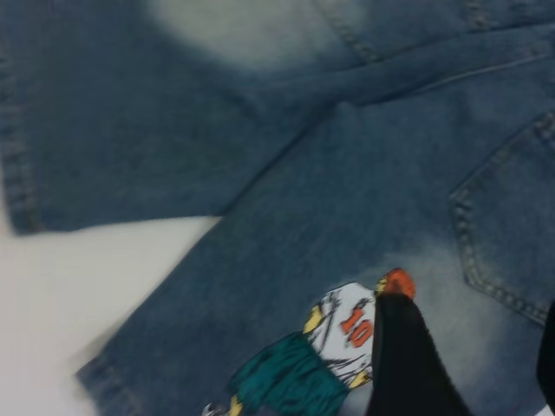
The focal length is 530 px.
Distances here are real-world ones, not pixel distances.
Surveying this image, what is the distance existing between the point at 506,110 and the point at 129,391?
337mm

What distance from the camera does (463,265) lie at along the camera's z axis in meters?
0.39

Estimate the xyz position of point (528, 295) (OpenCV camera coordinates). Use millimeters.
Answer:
(182, 61, 399)

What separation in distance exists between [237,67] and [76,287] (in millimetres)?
185

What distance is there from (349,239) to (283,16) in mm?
177

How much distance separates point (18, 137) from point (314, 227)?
198 mm

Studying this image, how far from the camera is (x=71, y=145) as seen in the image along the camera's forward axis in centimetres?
34.2

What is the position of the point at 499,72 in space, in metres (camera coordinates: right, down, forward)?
(0.169, -0.111, 0.420)

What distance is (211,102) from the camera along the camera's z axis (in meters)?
0.37

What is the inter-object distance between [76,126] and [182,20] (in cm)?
10.8

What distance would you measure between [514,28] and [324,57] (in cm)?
15.8

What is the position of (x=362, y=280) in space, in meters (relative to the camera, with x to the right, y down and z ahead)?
(0.054, 0.045, 0.360)

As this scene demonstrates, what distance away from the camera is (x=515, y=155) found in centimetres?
41.3

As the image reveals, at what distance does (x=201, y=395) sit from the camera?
1.063ft

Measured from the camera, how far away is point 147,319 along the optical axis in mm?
330

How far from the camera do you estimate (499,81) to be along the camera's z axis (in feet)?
1.37

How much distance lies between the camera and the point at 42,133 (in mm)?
341

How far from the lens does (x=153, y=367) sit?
12.67 inches
